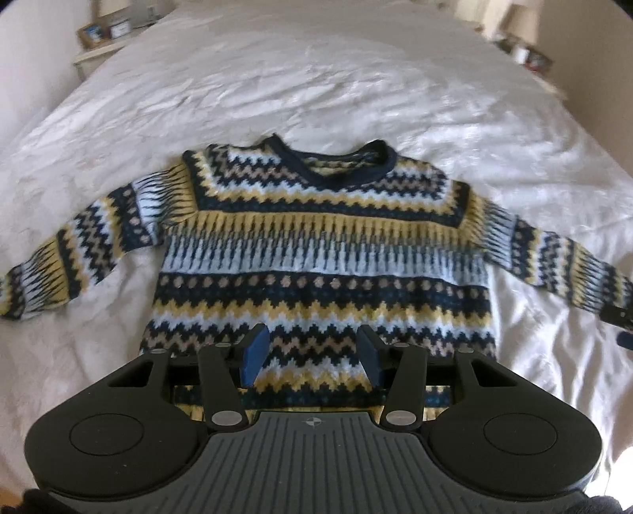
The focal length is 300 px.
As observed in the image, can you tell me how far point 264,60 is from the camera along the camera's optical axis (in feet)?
1.942

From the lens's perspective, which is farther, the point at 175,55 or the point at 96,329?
the point at 175,55

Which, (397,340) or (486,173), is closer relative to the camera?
(397,340)

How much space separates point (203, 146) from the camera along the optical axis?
16.13 inches

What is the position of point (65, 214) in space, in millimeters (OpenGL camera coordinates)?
(-378, 75, -324)

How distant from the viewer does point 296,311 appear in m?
0.294

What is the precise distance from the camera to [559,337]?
29.9cm

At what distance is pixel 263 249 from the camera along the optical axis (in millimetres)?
325

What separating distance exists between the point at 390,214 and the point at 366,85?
1.207 ft

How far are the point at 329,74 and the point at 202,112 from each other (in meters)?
0.302

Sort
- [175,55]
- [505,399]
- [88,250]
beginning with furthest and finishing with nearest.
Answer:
[175,55]
[88,250]
[505,399]

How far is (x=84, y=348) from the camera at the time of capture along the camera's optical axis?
0.245 m

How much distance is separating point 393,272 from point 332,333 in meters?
0.101

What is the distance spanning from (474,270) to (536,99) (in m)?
0.888

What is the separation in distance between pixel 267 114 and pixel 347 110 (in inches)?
5.74

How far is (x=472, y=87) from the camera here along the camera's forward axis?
25.22 inches

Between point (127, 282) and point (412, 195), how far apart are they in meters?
0.384

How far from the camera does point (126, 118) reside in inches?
17.65

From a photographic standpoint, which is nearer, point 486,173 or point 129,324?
point 129,324

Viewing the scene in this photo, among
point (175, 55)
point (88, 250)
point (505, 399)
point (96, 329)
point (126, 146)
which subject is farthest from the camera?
point (175, 55)

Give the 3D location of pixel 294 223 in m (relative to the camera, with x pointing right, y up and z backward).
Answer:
(-0.023, 0.048, -0.348)

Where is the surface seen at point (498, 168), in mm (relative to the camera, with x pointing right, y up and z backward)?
(343, 179, -451)

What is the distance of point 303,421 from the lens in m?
0.061
